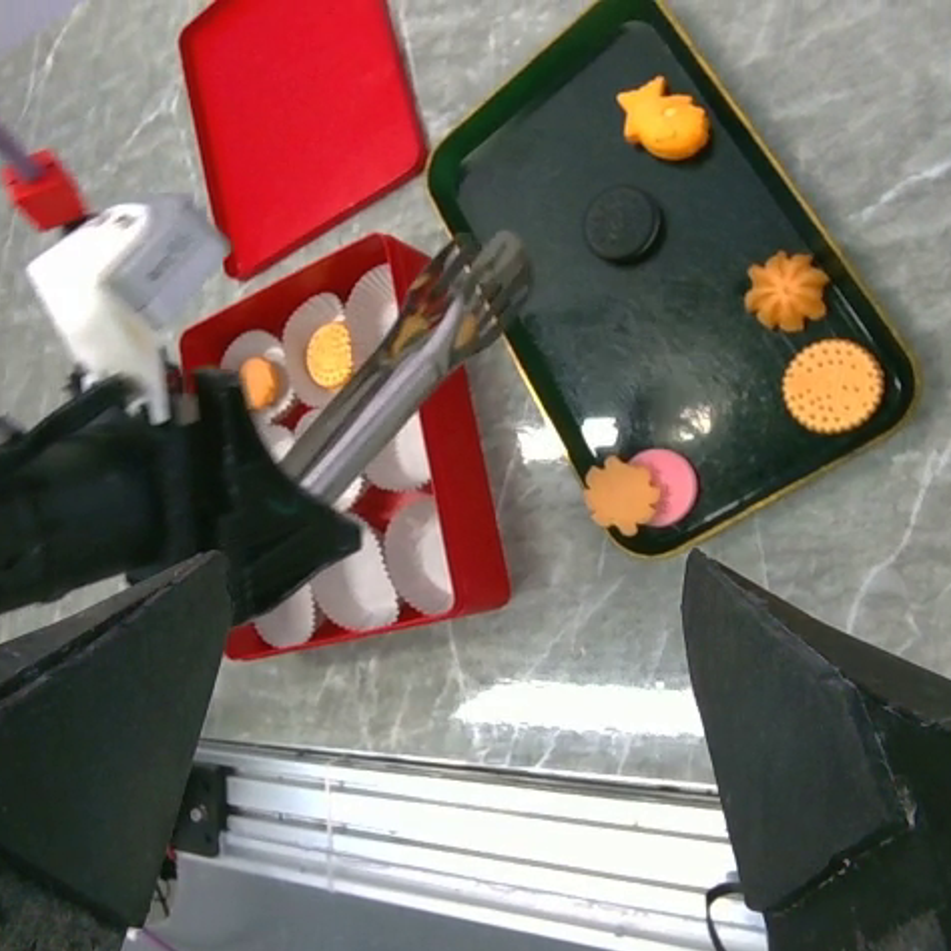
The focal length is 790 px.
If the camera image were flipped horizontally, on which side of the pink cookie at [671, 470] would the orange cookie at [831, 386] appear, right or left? Left.
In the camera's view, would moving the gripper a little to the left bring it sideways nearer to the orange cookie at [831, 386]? No.
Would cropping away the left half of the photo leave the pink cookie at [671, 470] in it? Yes.
